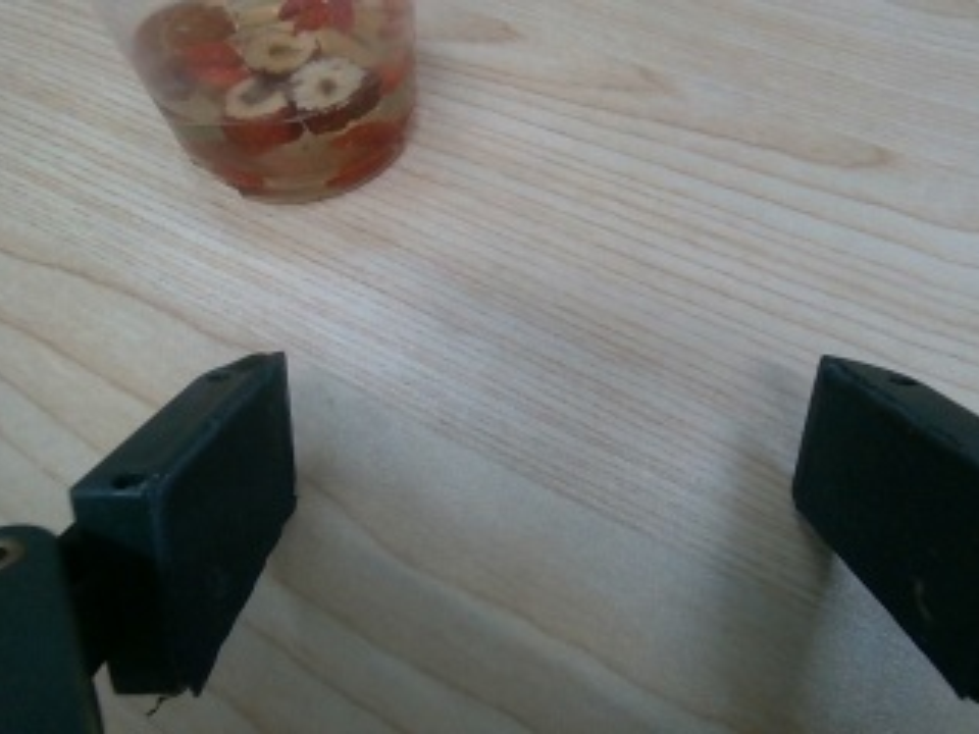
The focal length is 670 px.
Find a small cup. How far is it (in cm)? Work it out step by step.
Pixel: (279, 77)
Endpoints: (154, 100), (414, 100)
Apparent span = 414 - 154 = 260 px
Real span ≈ 4.5 cm
Depth = focal length · real span / apparent span = 670 · 4.5 / 260 = 11.6 cm
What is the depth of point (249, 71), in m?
0.104
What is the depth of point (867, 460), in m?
0.076
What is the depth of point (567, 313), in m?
0.117
